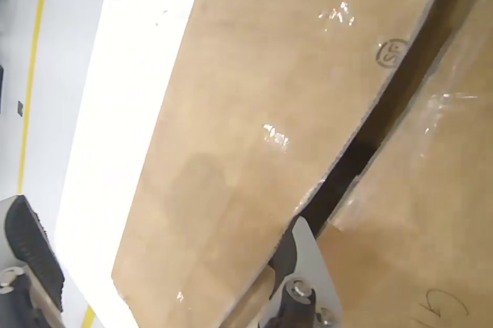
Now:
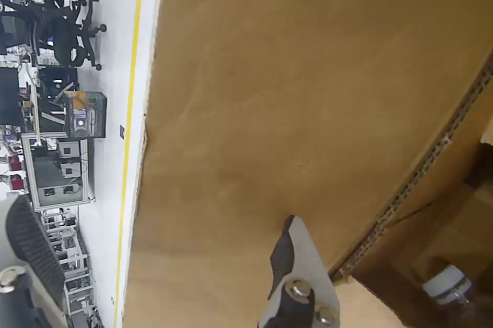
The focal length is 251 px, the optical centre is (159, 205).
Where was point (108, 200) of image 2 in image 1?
[2, 187]
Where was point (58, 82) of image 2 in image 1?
out of view
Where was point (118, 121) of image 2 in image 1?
[16, 96]
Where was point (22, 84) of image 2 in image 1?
out of view
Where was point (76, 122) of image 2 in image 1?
out of view
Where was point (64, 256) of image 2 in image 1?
out of view
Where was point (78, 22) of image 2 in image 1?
out of view
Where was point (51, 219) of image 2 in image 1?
out of view
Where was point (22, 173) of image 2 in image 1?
out of view
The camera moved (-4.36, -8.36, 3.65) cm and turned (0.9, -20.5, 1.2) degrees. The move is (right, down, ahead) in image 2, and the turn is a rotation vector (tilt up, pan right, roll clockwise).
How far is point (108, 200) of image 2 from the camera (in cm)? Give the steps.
Match in image 1: (2, 187)
Lens distortion: small
Without the rotation = (2, 187) rotated by (-0.9, 20.5, -1.2) degrees = (108, 195)
Shift in y = 195 - 200 = -5 px, too small to triangulate
Depth by eye: about 320.8 cm
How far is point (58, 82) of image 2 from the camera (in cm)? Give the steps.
Match in image 1: out of view, so can't triangulate
Depth by eye: about 353.9 cm
